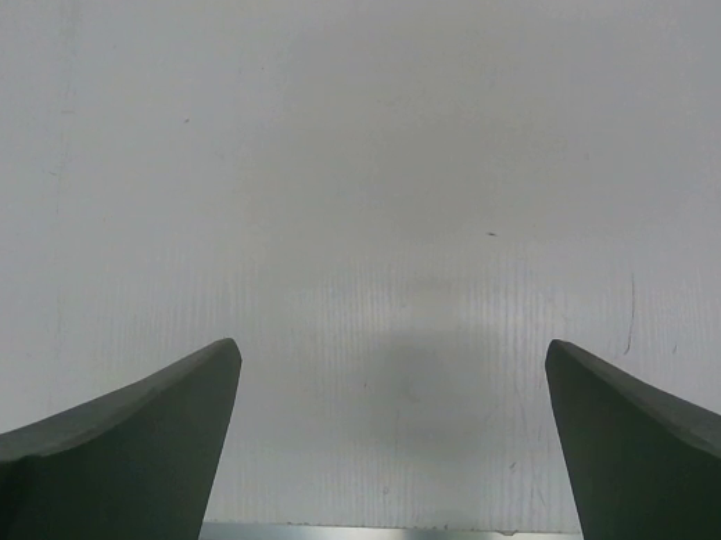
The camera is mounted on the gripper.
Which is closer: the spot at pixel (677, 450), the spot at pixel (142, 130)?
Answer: spot at pixel (677, 450)
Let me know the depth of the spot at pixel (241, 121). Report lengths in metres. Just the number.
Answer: 0.364
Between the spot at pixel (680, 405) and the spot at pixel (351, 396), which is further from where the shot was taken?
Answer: spot at pixel (351, 396)
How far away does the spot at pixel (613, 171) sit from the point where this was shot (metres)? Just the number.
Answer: 0.327
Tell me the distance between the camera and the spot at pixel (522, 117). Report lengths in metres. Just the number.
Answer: 0.338
